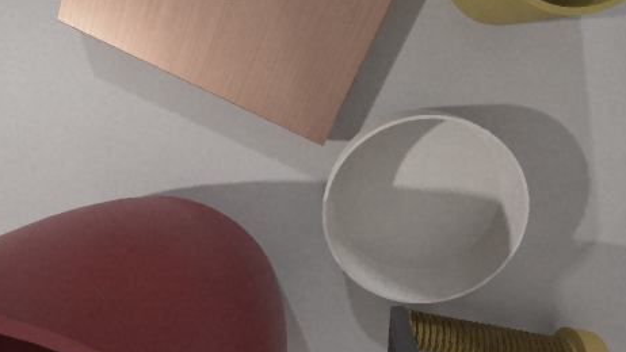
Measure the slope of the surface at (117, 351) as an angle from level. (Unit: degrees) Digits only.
89
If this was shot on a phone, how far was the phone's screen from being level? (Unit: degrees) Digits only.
18
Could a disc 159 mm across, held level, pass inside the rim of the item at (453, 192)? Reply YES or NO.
NO
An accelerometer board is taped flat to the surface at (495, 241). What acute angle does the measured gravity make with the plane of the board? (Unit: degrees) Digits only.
4
